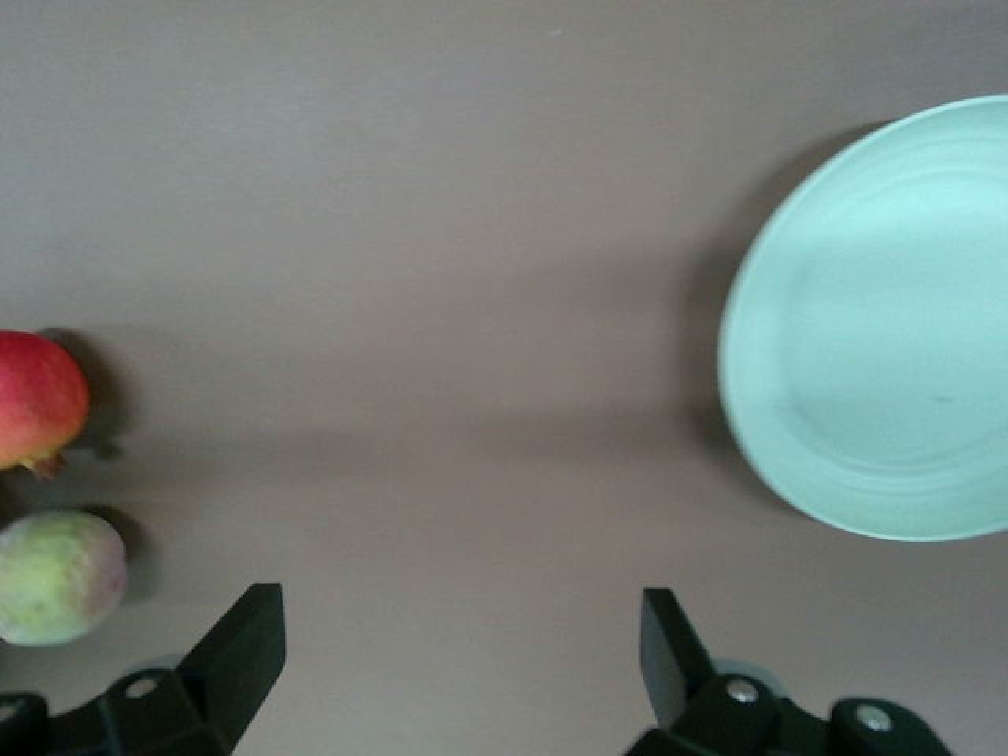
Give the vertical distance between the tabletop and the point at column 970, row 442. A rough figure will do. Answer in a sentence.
The point at column 970, row 442 is 0 inches above the tabletop.
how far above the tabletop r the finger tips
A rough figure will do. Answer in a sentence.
To bring its tips level with the tabletop, the hand must descend 8 inches.
